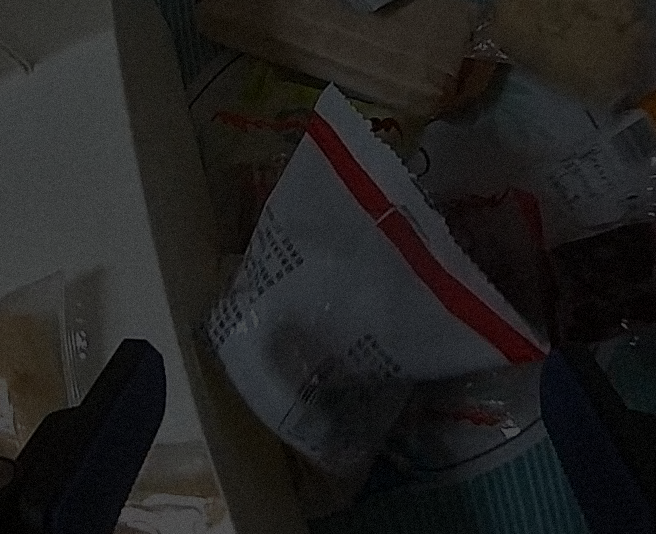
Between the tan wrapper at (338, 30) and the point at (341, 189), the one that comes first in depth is the point at (341, 189).
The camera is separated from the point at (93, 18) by 25.8 cm.
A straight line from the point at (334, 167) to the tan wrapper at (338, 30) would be 9.3 cm long.
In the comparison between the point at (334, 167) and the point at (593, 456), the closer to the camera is the point at (593, 456).
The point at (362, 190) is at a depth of 16.1 cm.
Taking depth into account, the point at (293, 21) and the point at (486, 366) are 16.4 cm apart.
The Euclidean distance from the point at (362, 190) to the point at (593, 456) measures 9.0 cm.
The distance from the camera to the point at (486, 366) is 13.9 cm.
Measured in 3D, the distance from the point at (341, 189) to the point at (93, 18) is 17.3 cm.
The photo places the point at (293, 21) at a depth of 23.8 cm.
